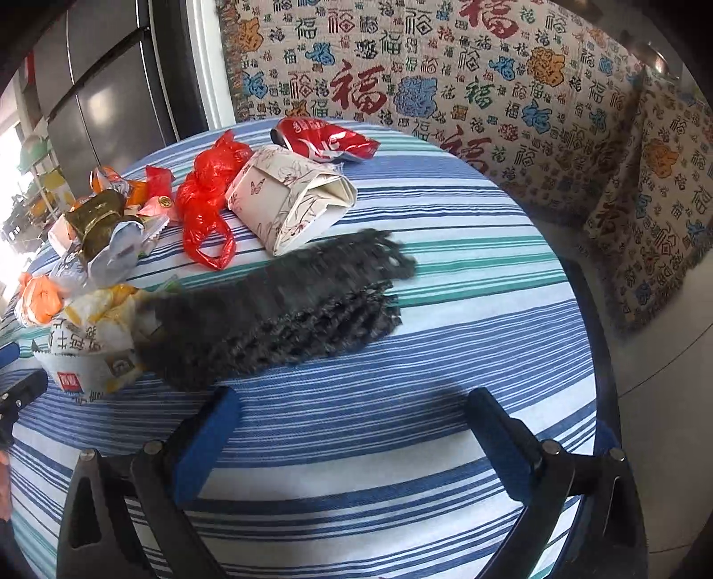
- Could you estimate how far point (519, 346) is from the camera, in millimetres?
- 125 millimetres.
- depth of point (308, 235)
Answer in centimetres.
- 16.4 centimetres.
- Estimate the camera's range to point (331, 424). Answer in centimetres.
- 10.5 centimetres.
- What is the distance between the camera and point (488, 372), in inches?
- 4.6 inches.
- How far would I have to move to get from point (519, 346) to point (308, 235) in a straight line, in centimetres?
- 13.9 centimetres.
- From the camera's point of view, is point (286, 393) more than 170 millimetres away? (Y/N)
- N.
